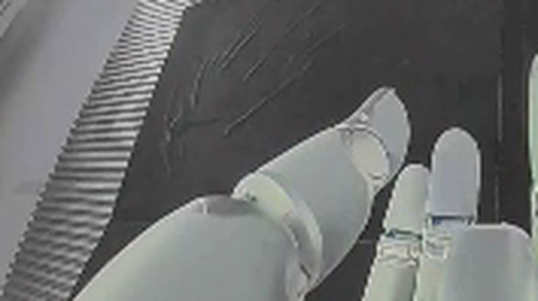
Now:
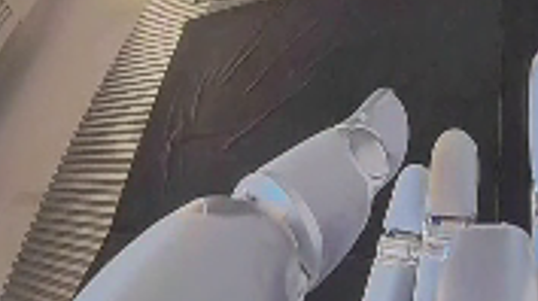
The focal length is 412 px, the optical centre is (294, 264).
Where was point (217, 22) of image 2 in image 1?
[216, 8]
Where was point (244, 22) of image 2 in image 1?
[243, 8]
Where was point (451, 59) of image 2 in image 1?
[450, 42]
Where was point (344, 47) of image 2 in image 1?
[344, 31]
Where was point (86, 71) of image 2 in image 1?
[86, 60]
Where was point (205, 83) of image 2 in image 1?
[204, 69]
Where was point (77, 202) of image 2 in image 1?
[78, 190]
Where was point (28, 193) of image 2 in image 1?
[29, 182]
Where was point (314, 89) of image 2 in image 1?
[314, 74]
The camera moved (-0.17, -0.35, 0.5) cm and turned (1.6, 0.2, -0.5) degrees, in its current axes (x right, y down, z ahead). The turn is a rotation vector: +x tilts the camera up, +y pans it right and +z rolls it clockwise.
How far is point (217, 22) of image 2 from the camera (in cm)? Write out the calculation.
Same point in image 1: (216, 8)
Lens distortion: too large to triangulate
Depth: about 131.4 cm
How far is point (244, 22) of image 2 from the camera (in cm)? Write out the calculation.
Same point in image 1: (243, 8)
Lens distortion: too large to triangulate
Depth: about 125.7 cm
